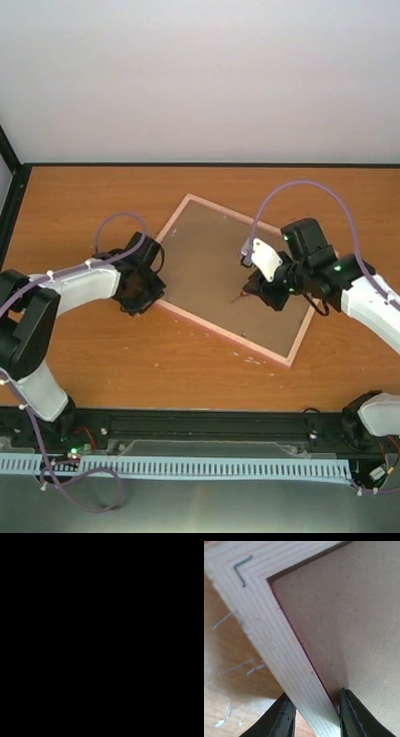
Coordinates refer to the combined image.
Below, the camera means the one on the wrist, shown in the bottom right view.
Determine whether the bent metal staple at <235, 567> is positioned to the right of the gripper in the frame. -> no
